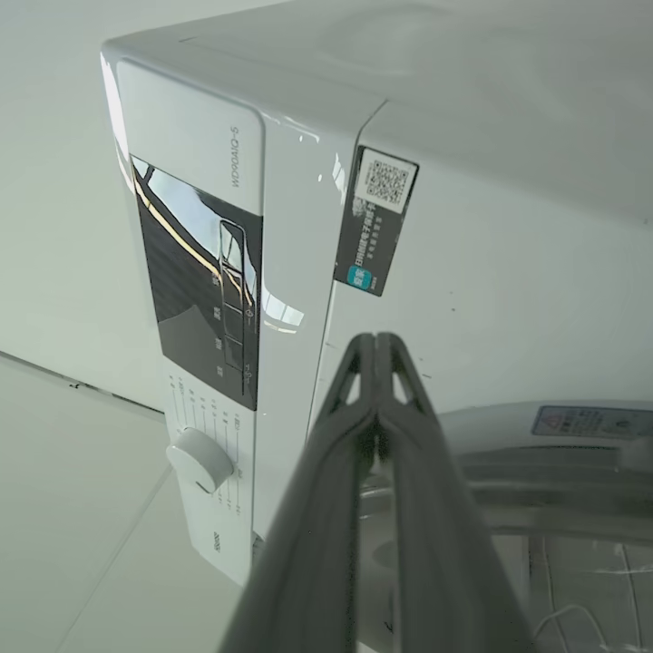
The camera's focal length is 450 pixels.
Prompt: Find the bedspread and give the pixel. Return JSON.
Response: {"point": null}

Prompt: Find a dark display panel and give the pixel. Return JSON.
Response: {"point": [197, 272]}

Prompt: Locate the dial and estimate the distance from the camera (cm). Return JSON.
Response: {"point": [199, 458], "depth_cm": 36.1}

